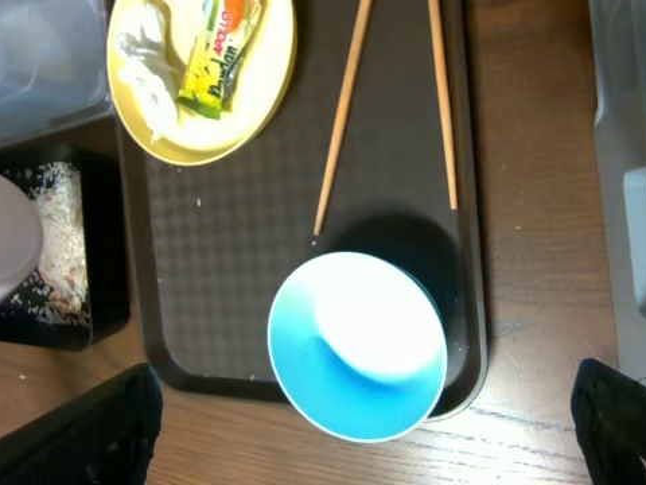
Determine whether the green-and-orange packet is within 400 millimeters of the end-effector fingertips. Yes
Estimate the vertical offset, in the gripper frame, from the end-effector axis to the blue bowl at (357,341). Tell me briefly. Move the gripper 125 millimeters down.
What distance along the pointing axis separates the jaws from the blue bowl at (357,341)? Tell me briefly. 184 millimeters more.
